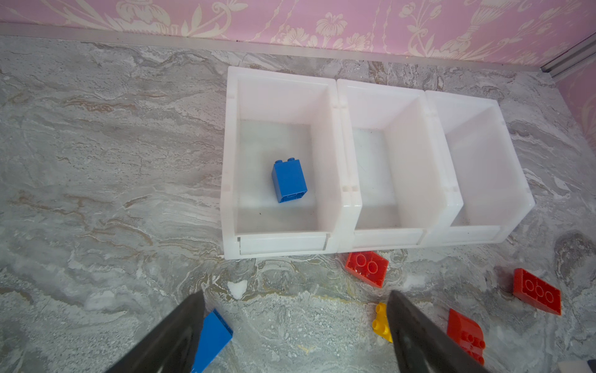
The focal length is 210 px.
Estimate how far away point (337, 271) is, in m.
0.260
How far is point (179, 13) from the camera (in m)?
0.302
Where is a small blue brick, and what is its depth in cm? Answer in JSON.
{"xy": [216, 333], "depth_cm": 20.3}
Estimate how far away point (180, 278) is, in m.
0.223
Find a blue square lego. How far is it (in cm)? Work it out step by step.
Location: (286, 174)
Edges: (273, 182), (303, 176)
Apparent span = √((303 − 273)² + (182 − 176)²) = 31 px
Actual span ≈ 3.6 cm
Distance = focal length × actual span ÷ apparent span = 210 × 3.6 ÷ 31 = 24.4 cm
